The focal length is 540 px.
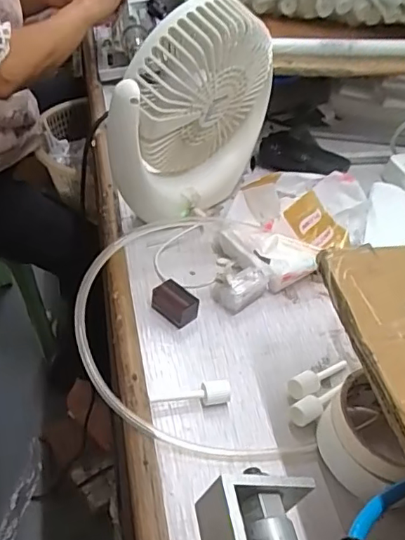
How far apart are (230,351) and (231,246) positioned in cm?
13.2

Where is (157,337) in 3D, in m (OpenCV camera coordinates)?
(-0.041, 0.061, 0.478)

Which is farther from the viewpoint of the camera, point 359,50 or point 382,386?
point 359,50

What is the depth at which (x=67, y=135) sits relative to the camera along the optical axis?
115.8 centimetres

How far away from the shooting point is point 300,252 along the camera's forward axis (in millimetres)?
555

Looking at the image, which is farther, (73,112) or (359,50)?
(73,112)

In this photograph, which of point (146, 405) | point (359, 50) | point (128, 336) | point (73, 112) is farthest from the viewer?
point (73, 112)

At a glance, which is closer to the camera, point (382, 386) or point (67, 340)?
point (382, 386)

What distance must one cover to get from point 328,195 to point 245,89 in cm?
13.4

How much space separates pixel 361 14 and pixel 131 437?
2.003 ft

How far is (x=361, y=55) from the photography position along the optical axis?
0.669 metres

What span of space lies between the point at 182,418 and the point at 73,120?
885 millimetres

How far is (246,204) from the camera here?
0.572 metres

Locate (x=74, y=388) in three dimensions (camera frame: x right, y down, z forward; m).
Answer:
(-0.263, 0.245, 1.083)

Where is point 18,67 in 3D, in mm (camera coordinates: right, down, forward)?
(-230, -251, 679)

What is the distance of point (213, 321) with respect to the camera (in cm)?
50.1

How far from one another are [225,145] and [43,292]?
965 mm

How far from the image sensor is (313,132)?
0.773m

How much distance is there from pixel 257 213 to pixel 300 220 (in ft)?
0.146

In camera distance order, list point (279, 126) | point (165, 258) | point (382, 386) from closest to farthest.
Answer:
point (382, 386) → point (165, 258) → point (279, 126)

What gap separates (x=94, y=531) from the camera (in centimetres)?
100.1

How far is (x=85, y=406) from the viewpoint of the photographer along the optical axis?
1.084 metres

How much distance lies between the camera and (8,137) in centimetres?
90.4
